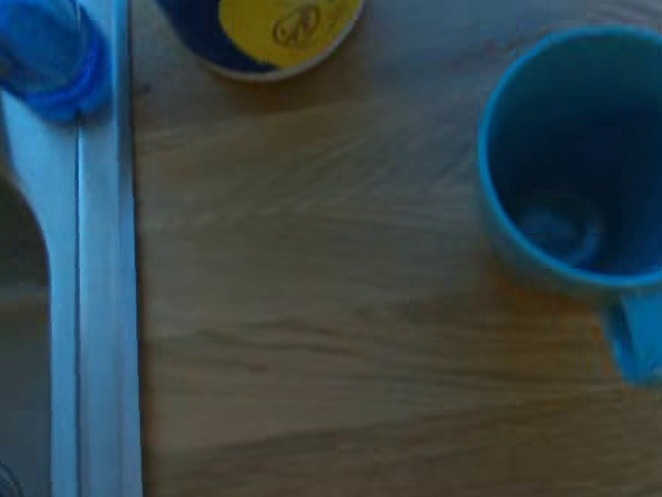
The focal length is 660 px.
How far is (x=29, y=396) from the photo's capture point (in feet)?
1.074

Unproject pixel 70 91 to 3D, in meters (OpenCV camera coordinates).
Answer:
(-0.128, -0.077, 0.334)

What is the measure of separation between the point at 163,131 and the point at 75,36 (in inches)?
2.34

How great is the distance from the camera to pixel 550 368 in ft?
0.989

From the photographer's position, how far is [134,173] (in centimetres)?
34.6

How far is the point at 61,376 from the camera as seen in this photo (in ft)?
1.069

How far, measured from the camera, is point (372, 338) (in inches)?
12.38

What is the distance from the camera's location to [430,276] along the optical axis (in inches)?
12.48

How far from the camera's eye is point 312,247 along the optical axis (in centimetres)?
32.7

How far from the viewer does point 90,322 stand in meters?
0.329

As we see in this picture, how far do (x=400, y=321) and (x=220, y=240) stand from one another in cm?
9.9

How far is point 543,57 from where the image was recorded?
0.211 meters

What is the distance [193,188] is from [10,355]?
0.121m

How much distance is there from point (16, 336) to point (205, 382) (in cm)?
9.8

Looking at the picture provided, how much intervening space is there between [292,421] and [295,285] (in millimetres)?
64

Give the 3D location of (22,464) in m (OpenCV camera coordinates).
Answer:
(-0.146, 0.103, 0.321)

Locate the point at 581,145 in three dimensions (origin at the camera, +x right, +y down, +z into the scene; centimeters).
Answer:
(10.3, -4.2, 27.2)

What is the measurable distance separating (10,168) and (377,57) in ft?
0.649
